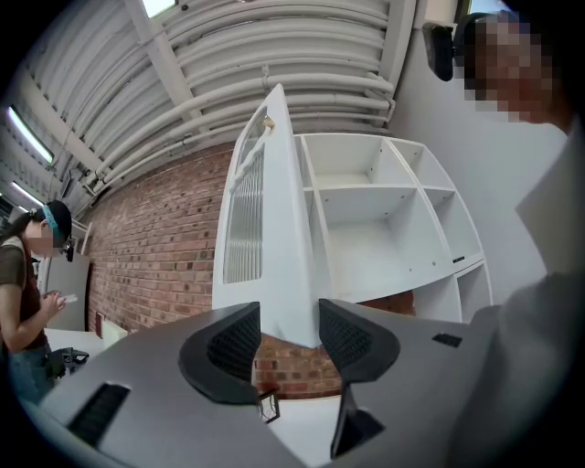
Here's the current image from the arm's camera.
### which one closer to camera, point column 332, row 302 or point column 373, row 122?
The closer one is point column 332, row 302.

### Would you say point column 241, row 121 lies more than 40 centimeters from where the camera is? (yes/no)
yes

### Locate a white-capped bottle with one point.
I don't see the white-capped bottle anywhere in the frame.

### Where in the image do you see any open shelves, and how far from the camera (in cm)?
column 366, row 228, 59.7 centimeters

